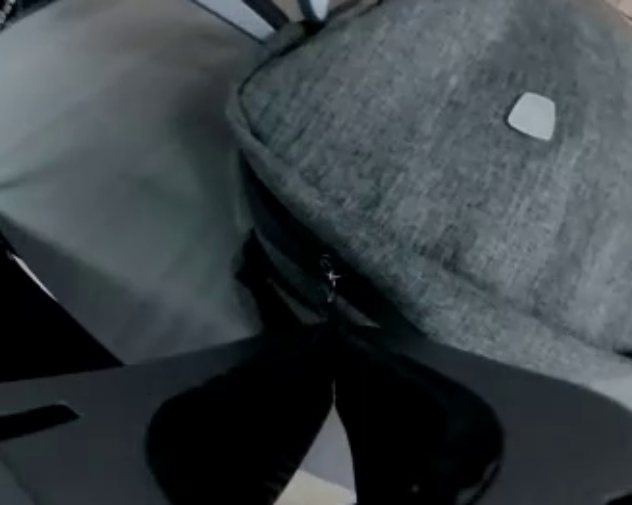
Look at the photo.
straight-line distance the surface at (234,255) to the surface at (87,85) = 25.3 cm
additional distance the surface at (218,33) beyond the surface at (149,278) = 11.7 cm
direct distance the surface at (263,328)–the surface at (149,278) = 7.0 cm
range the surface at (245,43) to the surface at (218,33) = 4.6 cm
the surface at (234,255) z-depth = 16.4 cm
